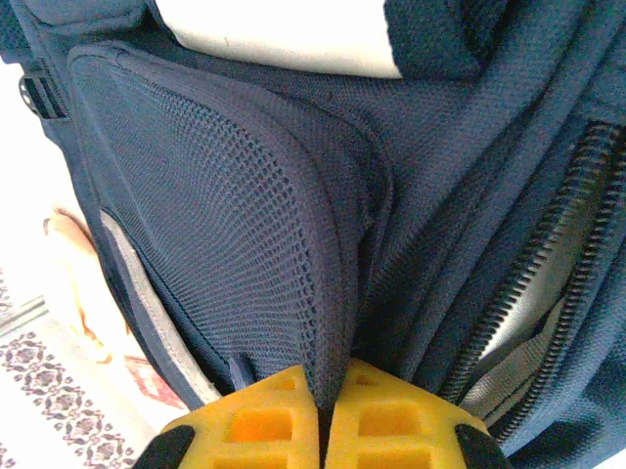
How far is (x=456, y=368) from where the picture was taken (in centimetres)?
9.1

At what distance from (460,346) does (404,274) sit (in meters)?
0.022

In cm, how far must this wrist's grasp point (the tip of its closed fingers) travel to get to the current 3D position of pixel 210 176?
5.8

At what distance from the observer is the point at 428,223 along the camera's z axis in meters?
0.084

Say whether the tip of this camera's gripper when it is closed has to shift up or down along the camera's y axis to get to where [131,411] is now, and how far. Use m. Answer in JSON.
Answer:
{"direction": "down", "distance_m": 0.299}

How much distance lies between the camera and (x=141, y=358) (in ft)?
1.770

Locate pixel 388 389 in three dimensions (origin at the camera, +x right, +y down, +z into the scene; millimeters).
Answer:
(15, 29, 75)

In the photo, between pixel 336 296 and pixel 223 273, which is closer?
pixel 336 296

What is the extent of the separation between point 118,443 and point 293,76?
2.661 feet

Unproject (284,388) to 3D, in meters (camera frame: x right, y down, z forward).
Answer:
(-0.006, 0.030, 0.078)

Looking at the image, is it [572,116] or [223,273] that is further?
[223,273]

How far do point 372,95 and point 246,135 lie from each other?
30 millimetres

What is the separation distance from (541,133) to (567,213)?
0.017 meters

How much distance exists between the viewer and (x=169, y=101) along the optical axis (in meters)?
0.101

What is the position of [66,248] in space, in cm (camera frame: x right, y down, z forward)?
(-28.6, 1.2, 44.2)

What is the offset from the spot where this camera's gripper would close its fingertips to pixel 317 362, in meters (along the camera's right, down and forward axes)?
(0.000, -0.011, -0.017)

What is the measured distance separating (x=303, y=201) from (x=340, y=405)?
3.9 centimetres

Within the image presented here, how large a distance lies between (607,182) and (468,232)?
2.6cm

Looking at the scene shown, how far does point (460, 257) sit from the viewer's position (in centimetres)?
8.3

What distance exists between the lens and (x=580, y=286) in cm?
7.8

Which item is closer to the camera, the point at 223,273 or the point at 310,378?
the point at 310,378

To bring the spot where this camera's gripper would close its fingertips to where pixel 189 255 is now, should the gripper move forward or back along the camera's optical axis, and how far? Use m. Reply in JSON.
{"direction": "forward", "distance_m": 0.036}

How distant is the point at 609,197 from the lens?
71 mm

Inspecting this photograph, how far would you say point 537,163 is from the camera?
0.237ft

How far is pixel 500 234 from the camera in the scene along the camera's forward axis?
8.1cm
